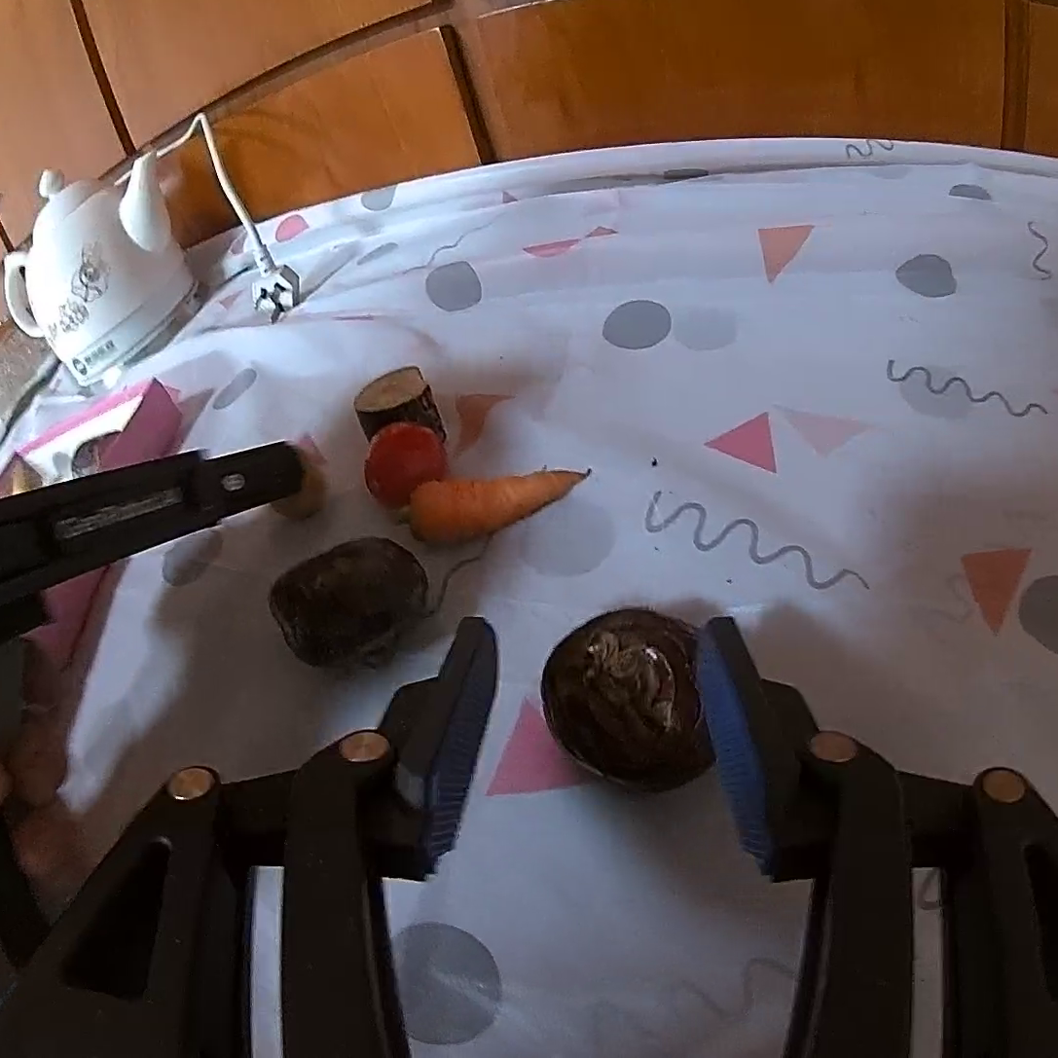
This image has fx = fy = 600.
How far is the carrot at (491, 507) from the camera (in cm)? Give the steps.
Actual size ≈ 4.6 cm
Edges: (408, 514), (552, 502)
Size in pixels = sqrt((552 - 408)^2 + (514 - 502)^2) = 144 px
Depth = focal length * actual size / size in pixels = 600 * 4.6 / 144 = 19.2 cm
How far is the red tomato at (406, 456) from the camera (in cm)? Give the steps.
Actual size ≈ 3.0 cm
Edges: (367, 487), (436, 434)
Size in pixels = sqrt((436 - 367)^2 + (487 - 434)^2) = 87 px
Depth = focal length * actual size / size in pixels = 600 * 3.0 / 87 = 20.7 cm
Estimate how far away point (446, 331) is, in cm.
27.7
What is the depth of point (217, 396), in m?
0.280
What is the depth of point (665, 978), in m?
0.091
